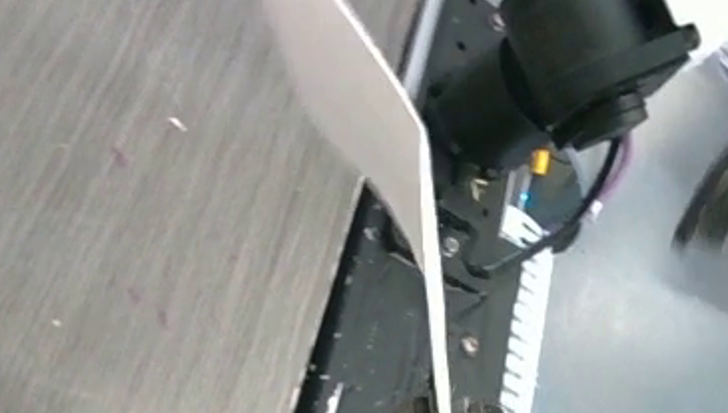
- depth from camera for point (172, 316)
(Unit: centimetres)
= 37.9
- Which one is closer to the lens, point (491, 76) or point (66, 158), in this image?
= point (66, 158)
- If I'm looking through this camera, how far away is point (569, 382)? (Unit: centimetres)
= 49.6
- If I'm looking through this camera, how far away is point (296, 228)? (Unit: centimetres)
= 43.2
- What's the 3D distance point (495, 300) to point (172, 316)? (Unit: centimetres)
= 18.9
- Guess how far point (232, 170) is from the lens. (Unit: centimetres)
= 42.4
